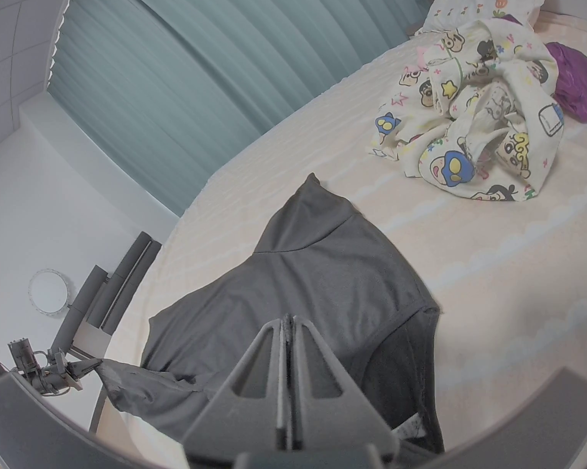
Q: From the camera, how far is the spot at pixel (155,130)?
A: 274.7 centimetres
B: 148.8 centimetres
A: B
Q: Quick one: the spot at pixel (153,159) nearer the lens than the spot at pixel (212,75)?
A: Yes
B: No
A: B
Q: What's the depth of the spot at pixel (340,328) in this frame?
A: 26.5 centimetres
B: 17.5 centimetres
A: B
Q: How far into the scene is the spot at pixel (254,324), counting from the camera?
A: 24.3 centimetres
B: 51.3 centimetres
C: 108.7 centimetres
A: A
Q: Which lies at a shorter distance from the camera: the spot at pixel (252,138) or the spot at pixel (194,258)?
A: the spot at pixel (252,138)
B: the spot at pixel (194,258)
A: B
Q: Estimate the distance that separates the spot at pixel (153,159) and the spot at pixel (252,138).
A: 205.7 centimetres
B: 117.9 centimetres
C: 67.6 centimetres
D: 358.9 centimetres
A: B
